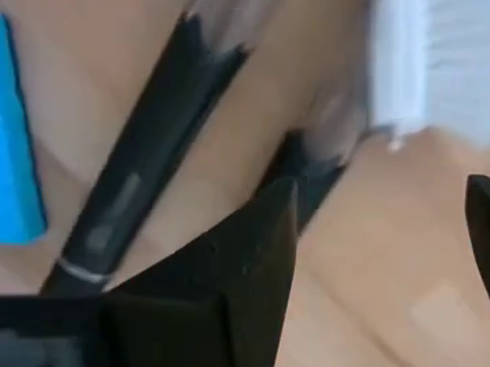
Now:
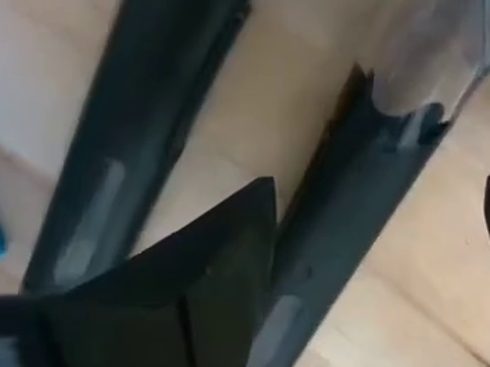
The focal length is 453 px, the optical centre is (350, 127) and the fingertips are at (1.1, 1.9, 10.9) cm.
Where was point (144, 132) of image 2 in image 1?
[153, 158]
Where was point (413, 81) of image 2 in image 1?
[332, 137]
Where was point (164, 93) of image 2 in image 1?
[169, 134]
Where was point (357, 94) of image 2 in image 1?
[291, 146]
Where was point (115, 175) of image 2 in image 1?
[133, 183]
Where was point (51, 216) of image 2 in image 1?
[88, 208]
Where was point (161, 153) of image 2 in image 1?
[162, 172]
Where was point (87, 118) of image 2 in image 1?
[121, 147]
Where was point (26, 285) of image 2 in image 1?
[65, 253]
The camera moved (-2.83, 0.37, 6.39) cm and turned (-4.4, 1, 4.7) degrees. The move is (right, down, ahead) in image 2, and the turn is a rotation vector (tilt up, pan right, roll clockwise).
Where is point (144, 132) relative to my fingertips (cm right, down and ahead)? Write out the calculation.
In image 1: (153, 158)
Lens distortion: small
Without the rotation = (153, 158) rotated by (4.4, -1, -4.7) degrees = (146, 140)
Disparity in y = 140 - 132 = 8 px, too small to triangulate
Estimated depth: about 11.7 cm
Right of the camera = (x - centre x) * depth / focal length = (144 - 350) * 11.7 / 453 = -5.3 cm
Down from the camera = (y - centre y) * depth / focal length = (132 - 127) * 11.7 / 453 = 0.1 cm
Offset = (right, down, depth) - fingertips = (-5.3, 0.1, 11.7) - (1.1, 1.9, 10.9) = (-6.4, -1.8, 0.8) cm
If I closed now, would that point be between the fingertips? no
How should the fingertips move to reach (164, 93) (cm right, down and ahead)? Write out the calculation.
In image 1: (169, 134)
Lens distortion: small
Without the rotation = (169, 134) rotated by (4.4, -1, -4.7) degrees = (159, 114)
Disparity in y = 114 - 93 = 21 px
Pixels from centre = 114 - 127 = -13 px
Depth = (focal length * move down - pixels from centre * move ahead) / disparity = (453 * 0.37 - (-13) * 6.39) / 21 = (167.61 - (-83.07)) / 21 = 250.68 / 21 = 11.9 cm
Right of the camera = (x - centre x) * depth / focal length = (164 - 350) * 11.9 / 453 = -4.9 cm
Down from the camera = (y - centre y) * depth / focal length = (93 - 127) * 11.9 / 453 = -0.9 cm
Offset = (right, down, depth) - fingertips = (-4.9, -0.9, 11.9) - (1.1, 1.9, 10.9) = (-6.0, -2.8, 1.0) cm
If I closed now, would that point be between the fingertips? no
